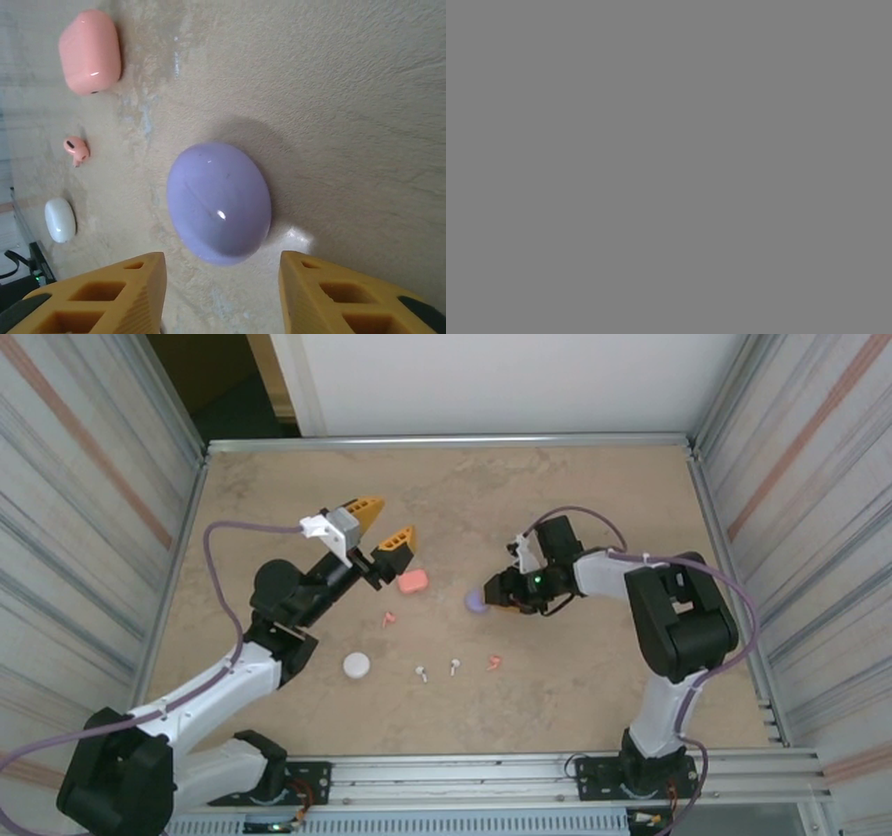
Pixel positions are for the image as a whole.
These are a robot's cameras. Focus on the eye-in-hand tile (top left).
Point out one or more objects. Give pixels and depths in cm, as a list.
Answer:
- purple case (218, 203): 9.9 cm

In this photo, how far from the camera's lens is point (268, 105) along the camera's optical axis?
99 mm

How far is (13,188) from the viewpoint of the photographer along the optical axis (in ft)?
2.142

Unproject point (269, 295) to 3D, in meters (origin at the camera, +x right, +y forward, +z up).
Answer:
(0.020, 0.113, -0.054)

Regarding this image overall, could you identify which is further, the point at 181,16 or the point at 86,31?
the point at 86,31

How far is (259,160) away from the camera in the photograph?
106 millimetres

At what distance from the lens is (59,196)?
32.9 cm

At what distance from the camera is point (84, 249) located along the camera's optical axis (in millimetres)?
291

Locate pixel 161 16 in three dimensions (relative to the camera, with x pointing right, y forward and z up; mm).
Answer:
(-29, 134, 73)

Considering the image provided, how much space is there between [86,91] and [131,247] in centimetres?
11.4

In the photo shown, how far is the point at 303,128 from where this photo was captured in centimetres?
9.0

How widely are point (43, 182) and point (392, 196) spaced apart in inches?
16.70

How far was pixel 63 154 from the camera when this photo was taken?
292 mm

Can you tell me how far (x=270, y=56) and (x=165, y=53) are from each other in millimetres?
64

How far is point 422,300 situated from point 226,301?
0.287 ft

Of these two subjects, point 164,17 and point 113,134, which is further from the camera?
point 113,134

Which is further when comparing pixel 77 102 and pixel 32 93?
pixel 32 93

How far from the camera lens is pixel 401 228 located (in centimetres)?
7.4
